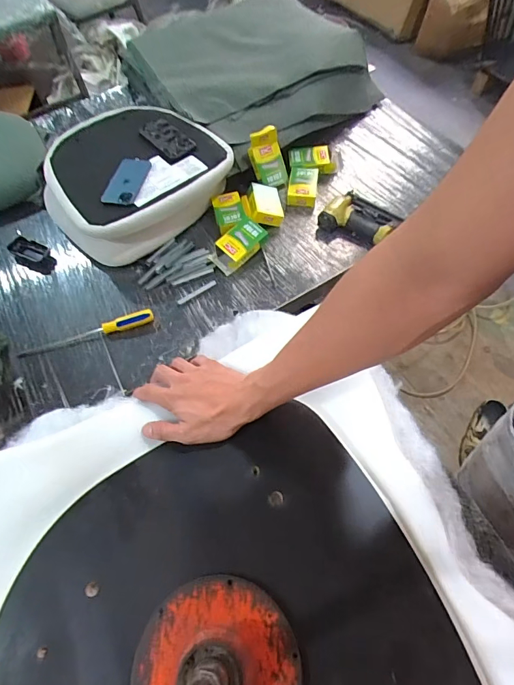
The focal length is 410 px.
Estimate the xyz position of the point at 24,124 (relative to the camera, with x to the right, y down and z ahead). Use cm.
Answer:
(-71.5, -67.1, 126.2)

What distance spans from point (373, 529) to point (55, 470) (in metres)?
0.339

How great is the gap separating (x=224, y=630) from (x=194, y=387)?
23.5cm

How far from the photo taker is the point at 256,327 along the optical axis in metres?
0.522

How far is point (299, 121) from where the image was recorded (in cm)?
119.0

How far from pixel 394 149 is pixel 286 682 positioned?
1308mm

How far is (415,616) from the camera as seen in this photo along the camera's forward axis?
37.3cm

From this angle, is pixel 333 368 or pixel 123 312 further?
pixel 123 312

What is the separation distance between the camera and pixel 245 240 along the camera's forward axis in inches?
39.56

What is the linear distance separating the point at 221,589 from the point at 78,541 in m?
0.160

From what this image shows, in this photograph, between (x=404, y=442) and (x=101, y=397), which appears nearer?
(x=404, y=442)

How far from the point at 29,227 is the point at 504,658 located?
126.5cm

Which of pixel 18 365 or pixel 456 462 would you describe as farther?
pixel 456 462

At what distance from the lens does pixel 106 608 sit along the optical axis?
0.399 meters

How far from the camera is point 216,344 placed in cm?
53.9

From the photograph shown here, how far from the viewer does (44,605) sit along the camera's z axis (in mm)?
400

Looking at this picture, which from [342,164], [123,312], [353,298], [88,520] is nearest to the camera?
[353,298]

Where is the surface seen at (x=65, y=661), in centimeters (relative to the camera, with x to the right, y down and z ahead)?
(-17.5, 29.1, 37.5)

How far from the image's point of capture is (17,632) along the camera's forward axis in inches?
15.24

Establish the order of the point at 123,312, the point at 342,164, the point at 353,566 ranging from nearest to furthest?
1. the point at 353,566
2. the point at 123,312
3. the point at 342,164

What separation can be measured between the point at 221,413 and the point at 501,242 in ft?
1.028

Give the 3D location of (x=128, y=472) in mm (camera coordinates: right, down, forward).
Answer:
(-143, 145, 456)

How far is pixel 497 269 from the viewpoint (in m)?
0.238
